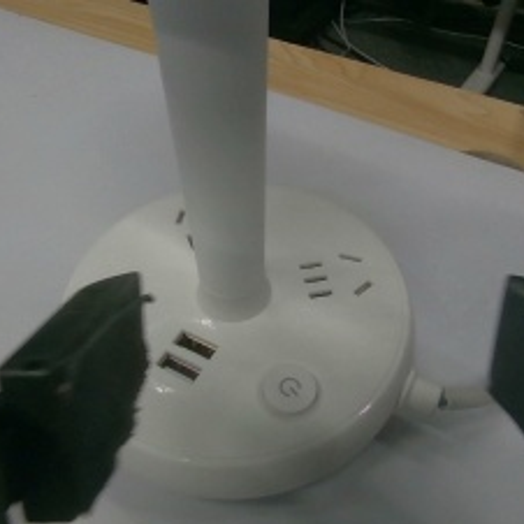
The physical width of the round button seen at (290, 388) comes out to 0.015 m.
In camera coordinates, the round button seen at (290, 388) has a depth of 0.144 m.
